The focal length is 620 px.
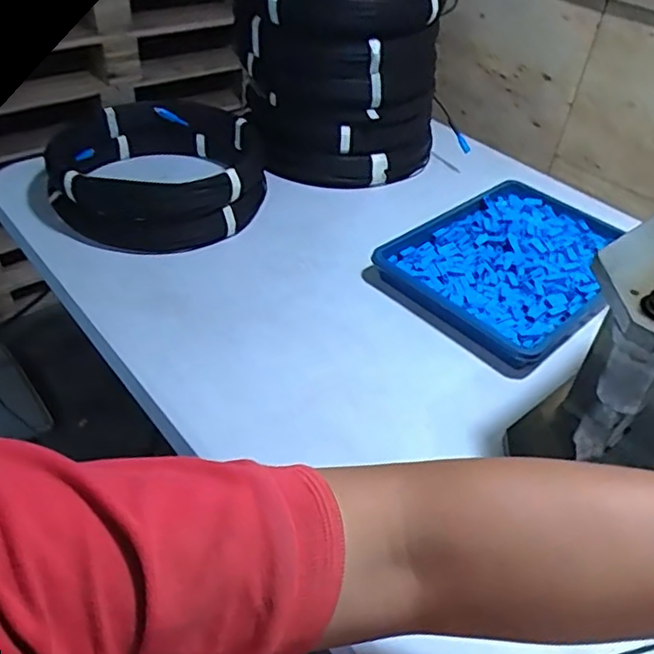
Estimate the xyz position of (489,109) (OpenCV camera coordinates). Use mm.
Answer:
(296, -396, 1119)

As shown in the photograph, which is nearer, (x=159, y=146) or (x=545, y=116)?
(x=159, y=146)

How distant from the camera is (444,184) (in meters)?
0.933

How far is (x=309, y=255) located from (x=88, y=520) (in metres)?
0.602

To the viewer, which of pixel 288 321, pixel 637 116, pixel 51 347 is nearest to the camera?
pixel 288 321

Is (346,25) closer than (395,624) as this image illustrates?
No

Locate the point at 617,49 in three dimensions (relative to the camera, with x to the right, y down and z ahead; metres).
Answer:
(0.447, -0.428, 0.948)

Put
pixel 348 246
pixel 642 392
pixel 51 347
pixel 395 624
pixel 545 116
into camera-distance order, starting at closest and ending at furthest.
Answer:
pixel 395 624 → pixel 642 392 → pixel 348 246 → pixel 545 116 → pixel 51 347

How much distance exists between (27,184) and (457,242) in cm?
56.8

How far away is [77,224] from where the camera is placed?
0.767 metres

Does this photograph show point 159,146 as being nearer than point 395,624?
No

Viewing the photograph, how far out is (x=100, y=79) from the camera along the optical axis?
1.426 metres

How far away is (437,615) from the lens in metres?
0.296

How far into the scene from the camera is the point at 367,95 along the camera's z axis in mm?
836

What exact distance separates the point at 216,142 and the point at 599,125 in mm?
639

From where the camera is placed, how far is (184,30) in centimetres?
135.1

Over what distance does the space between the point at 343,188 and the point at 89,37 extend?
2.267 feet

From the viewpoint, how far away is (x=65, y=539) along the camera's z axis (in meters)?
0.226

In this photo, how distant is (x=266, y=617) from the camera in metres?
0.251

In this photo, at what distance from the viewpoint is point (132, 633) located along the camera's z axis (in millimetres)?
230

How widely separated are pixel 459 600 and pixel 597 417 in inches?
9.39

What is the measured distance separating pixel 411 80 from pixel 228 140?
0.269 m

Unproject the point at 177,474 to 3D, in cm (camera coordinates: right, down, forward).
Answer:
(-6.8, 6.7, 28.0)
